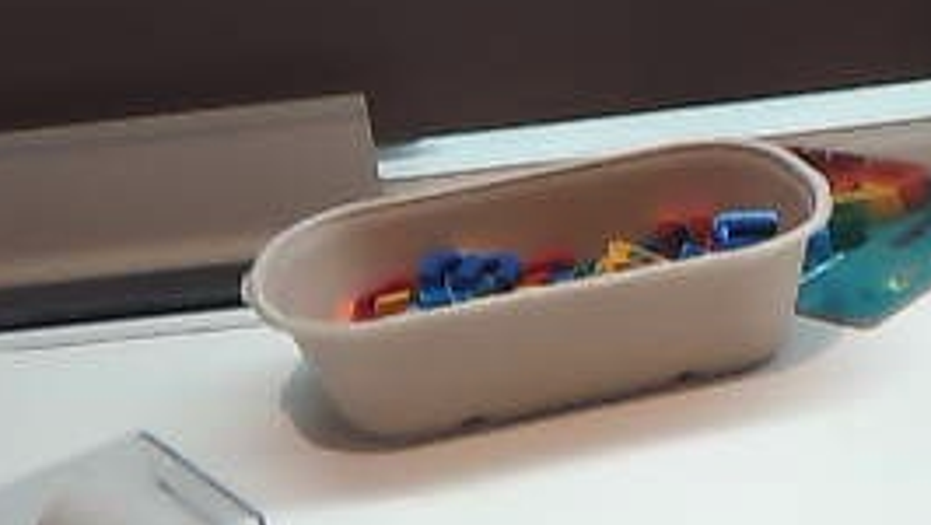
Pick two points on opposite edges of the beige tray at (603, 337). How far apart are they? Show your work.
Real size: about 15.9 cm
Opposite edges: (292, 336), (805, 243)
Size in the image = sqrt((805 - 292)^2 + (336 - 243)^2) = 521 px
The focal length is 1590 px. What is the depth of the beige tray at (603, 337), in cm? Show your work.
Distance = focal length * real size / size in the image = 1590 * 15.9 / 521 = 48.5 cm
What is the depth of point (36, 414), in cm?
56.1
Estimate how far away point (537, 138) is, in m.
0.736
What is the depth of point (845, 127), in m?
0.728
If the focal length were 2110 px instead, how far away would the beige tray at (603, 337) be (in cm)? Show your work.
Distance = focal length * real size / size in the image = 2110 * 15.9 / 521 = 64.4 cm
